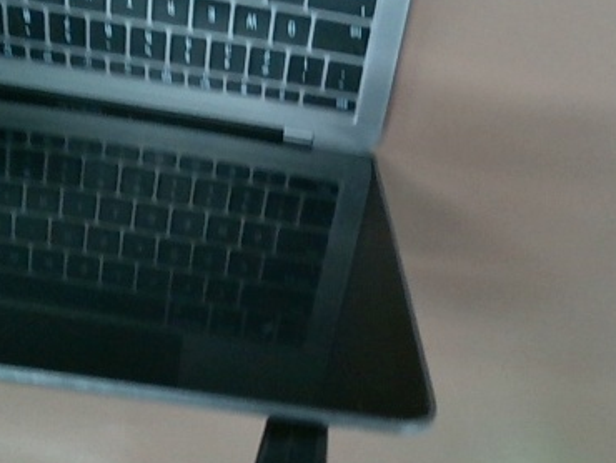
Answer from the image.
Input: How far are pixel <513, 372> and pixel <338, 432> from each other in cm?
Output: around 12.4 cm
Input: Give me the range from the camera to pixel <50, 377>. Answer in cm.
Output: around 15.6 cm
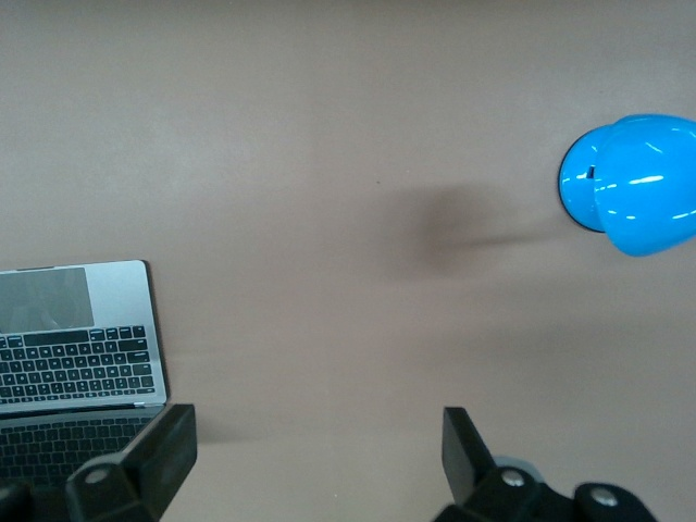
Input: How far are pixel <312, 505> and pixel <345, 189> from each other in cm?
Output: around 47.1 cm
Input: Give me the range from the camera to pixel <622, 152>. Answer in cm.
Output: around 32.2 cm
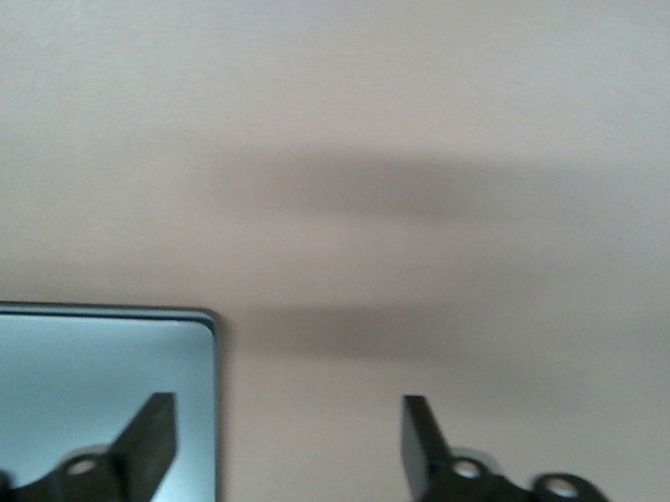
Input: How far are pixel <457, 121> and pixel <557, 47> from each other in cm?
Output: around 6.2 cm
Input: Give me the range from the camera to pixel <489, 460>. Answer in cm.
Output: around 31.7 cm
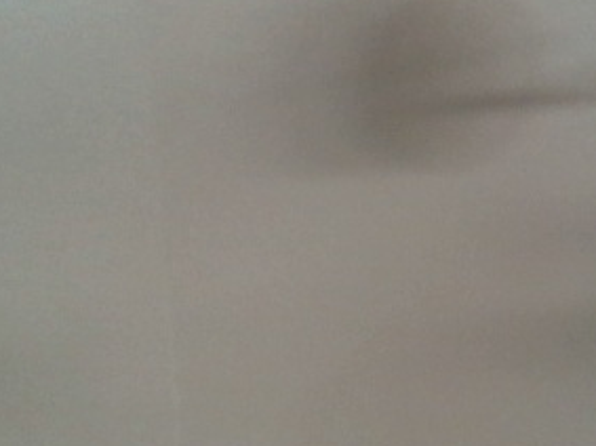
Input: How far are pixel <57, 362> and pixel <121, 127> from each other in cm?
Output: around 18.1 cm
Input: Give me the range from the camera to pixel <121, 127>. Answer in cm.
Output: around 57.0 cm
